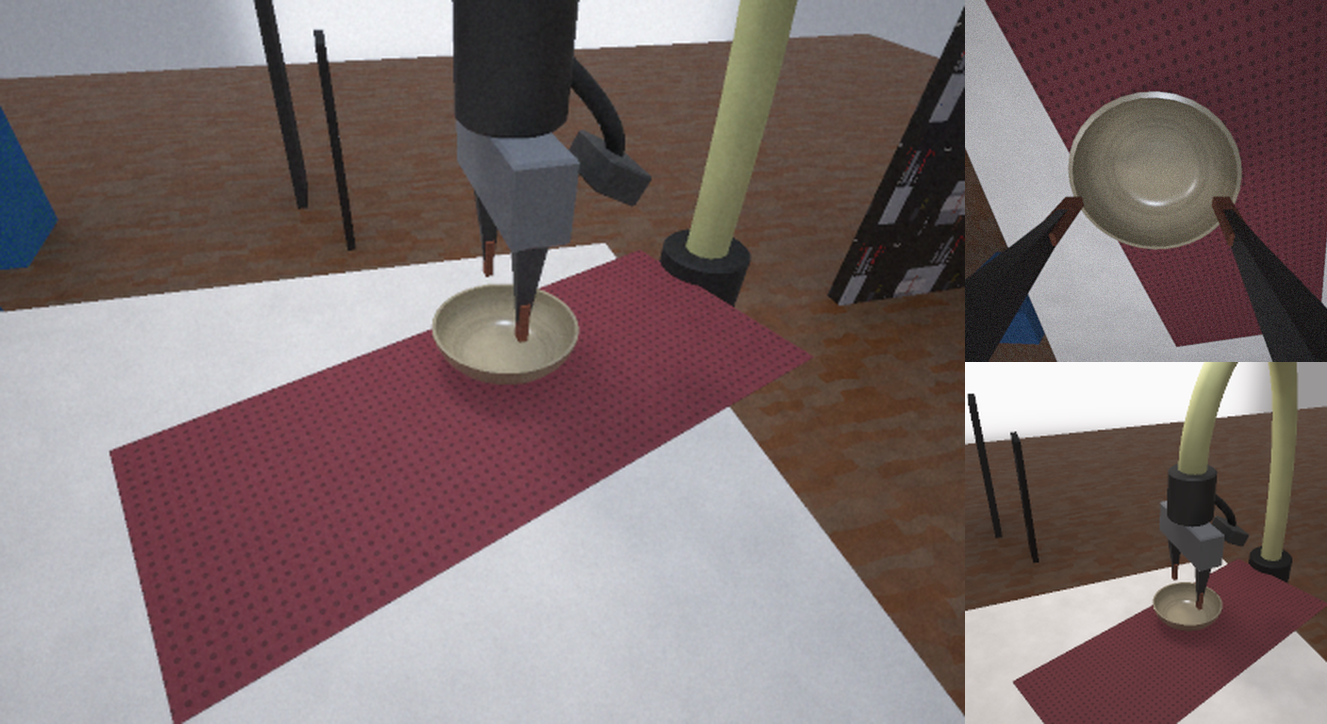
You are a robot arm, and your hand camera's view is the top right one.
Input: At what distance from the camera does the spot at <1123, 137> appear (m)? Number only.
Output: 0.151
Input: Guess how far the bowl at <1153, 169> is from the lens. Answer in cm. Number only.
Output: 16.3
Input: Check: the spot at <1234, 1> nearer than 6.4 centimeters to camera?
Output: No
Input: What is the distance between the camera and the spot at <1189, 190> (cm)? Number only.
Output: 16.7
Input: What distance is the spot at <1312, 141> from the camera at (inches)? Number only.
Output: 5.6
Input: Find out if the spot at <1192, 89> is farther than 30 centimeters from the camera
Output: No
